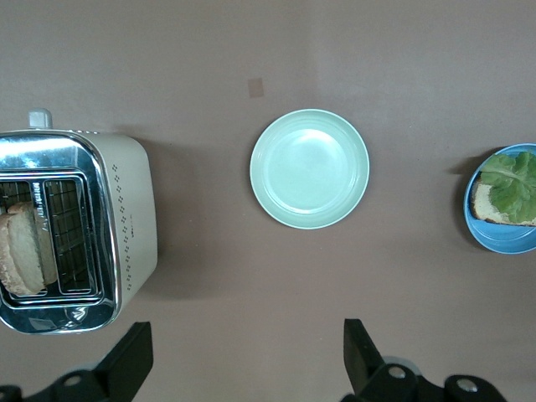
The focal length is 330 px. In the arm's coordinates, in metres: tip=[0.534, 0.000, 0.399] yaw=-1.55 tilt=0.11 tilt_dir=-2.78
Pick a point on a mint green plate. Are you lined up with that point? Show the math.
Mint green plate: pixel (310, 167)
Spot straight below the gripper: (255, 197)
Gap right in the picture ~ 0.095 m
Gap up in the picture ~ 0.045 m
Picture right, in the arm's axes = (cos(yaw), sin(yaw)) = (cos(-1.55), sin(-1.55)) = (0.021, -1.000)
Picture up, in the arm's axes = (-sin(yaw), cos(yaw)) = (1.000, 0.021)
Move = gap right * picture right + gap up * picture up = 0.095 * (0.021, -1.000) + 0.045 * (1.000, 0.021) = (0.047, -0.094) m
New position = tip + move = (0.534, 0.000) + (0.047, -0.094) = (0.581, -0.094) m
Distance to move = sqrt(0.047**2 + (-0.094)**2) = 0.105 m
Lined up (within 0.02 m)? 0.105 >= 0.02, so no
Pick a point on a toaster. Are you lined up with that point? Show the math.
Toaster: pixel (86, 183)
Spot straight below the gripper: (255, 197)
Gap right in the picture ~ -0.190 m
Gap up in the picture ~ 0.050 m
Picture right, in the arm's axes = (cos(yaw), sin(yaw)) = (cos(-1.55), sin(-1.55)) = (0.021, -1.000)
Picture up, in the arm's axes = (-sin(yaw), cos(yaw)) = (1.000, 0.021)
Move = gap right * picture right + gap up * picture up = -0.190 * (0.021, -1.000) + 0.050 * (1.000, 0.021) = (0.046, 0.191) m
New position = tip + move = (0.534, 0.000) + (0.046, 0.191) = (0.580, 0.191) m
Distance to move = sqrt(0.046**2 + 0.191**2) = 0.196 m
Lined up (within 0.02 m)? 0.196 >= 0.02, so no
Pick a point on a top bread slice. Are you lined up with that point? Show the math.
Top bread slice: pixel (21, 274)
Spot straight below the gripper: (255, 197)
Gap right in the picture ~ -0.255 m
Gap up in the picture ~ -0.044 m
Picture right, in the arm's axes = (cos(yaw), sin(yaw)) = (cos(-1.55), sin(-1.55)) = (0.021, -1.000)
Picture up, in the arm's axes = (-sin(yaw), cos(yaw)) = (1.000, 0.021)
Move = gap right * picture right + gap up * picture up = -0.255 * (0.021, -1.000) + (-0.044) * (1.000, 0.021) = (-0.049, 0.254) m
New position = tip + move = (0.534, 0.000) + (-0.049, 0.254) = (0.485, 0.254) m
Distance to move = sqrt((-0.049)**2 + 0.254**2) = 0.259 m
Lined up (within 0.02 m)? 0.259 >= 0.02, so no
